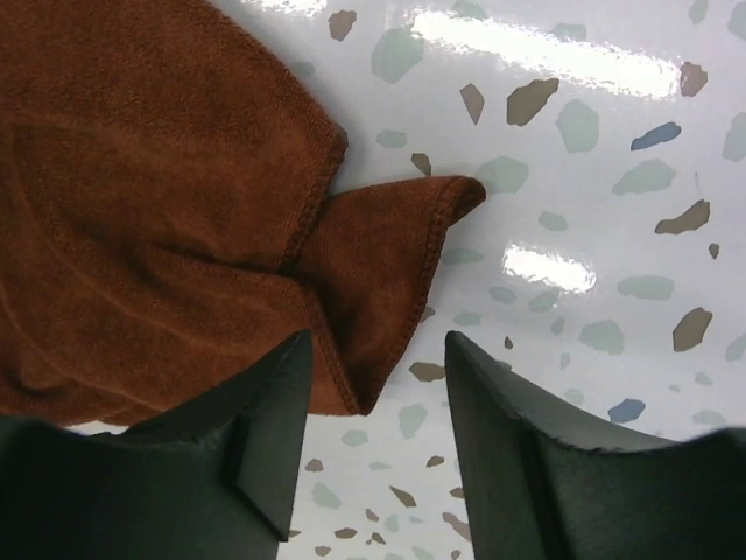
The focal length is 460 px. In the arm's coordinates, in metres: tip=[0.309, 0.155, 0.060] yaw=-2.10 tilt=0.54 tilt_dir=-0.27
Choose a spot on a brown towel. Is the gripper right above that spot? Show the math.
Brown towel: pixel (175, 238)
Going straight down, the gripper lands at: (389, 309)
Offset right in the picture ≈ -0.090 m
Offset up in the picture ≈ 0.023 m
Picture right, in the arm's axes = (cos(yaw), sin(yaw)) = (cos(-2.10), sin(-2.10)) = (-0.505, -0.863)
Picture up, in the arm's axes = (-sin(yaw), cos(yaw)) = (0.863, -0.505)
Move = offset right * picture right + offset up * picture up = -0.090 * (-0.505, -0.863) + 0.023 * (0.863, -0.505) = (0.065, 0.066) m
Goal = tip + move = (0.309, 0.155) + (0.065, 0.066) = (0.374, 0.221) m
Length of the move = sqrt(0.065^2 + 0.066^2) = 0.093 m
Lined up (within 0.02 m)? 0.093 >= 0.02, so no
